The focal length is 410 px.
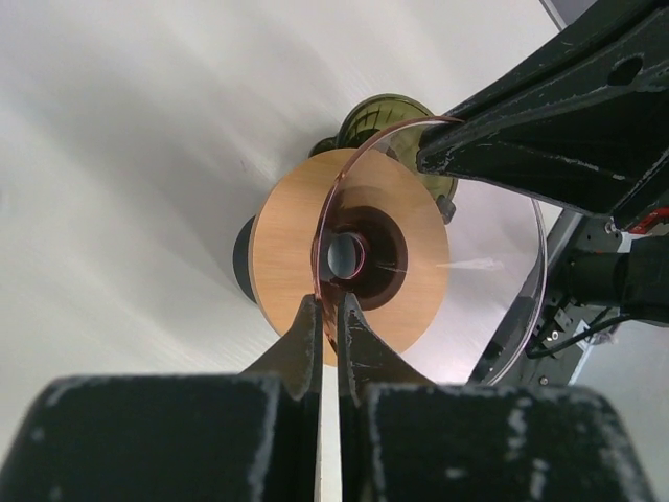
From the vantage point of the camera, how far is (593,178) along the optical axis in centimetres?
15.0

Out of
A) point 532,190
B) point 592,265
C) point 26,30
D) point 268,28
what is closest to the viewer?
point 532,190

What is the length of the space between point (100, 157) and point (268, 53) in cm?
15.4

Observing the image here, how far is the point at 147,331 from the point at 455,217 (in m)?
0.231

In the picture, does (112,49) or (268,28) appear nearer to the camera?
(112,49)

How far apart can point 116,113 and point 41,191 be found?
0.073 m

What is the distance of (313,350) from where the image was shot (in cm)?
9.3

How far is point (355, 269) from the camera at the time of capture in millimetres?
221

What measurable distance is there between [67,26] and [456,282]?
30.4cm

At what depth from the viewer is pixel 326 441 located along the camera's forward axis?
0.083 m

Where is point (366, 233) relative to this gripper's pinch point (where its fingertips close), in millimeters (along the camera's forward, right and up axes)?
(69, 17, 29)

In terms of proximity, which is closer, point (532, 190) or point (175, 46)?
point (532, 190)

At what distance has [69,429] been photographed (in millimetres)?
31

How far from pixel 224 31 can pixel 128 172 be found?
133 mm

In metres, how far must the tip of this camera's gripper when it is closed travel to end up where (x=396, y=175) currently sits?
0.074

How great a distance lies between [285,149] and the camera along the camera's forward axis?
340mm

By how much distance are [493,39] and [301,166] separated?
35.3cm

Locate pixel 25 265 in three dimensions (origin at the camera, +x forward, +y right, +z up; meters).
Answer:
(0.266, -0.206, -0.007)

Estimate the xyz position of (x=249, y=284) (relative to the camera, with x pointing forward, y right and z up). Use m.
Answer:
(0.328, -0.071, -0.025)

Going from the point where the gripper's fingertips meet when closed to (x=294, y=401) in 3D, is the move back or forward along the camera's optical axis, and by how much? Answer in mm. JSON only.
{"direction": "back", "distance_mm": 107}

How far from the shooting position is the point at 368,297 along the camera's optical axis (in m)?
0.210

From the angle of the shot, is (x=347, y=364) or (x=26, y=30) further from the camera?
(x=26, y=30)

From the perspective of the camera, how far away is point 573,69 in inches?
4.96

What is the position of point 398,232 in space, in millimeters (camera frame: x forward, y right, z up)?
(213, 32, 11)

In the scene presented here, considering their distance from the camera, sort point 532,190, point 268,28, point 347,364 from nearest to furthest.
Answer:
point 347,364 < point 532,190 < point 268,28

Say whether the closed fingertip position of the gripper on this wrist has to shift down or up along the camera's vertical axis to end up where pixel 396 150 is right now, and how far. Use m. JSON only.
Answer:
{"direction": "up", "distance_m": 0.062}

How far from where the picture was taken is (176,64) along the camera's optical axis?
11.94 inches
